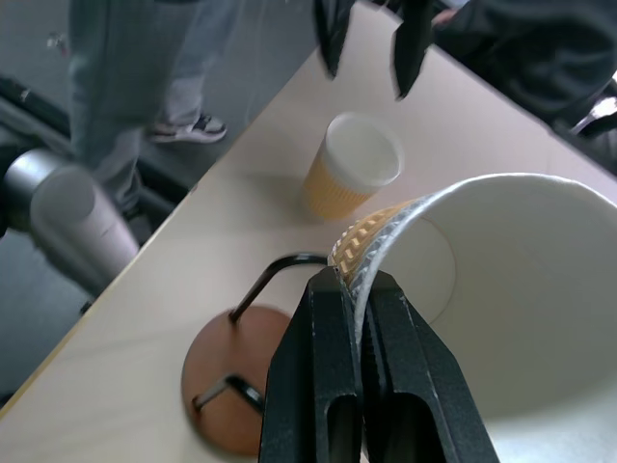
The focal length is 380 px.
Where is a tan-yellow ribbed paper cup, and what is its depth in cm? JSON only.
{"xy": [359, 159], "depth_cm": 32.2}
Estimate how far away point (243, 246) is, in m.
0.327
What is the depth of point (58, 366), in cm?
23.7
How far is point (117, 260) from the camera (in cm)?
43.9
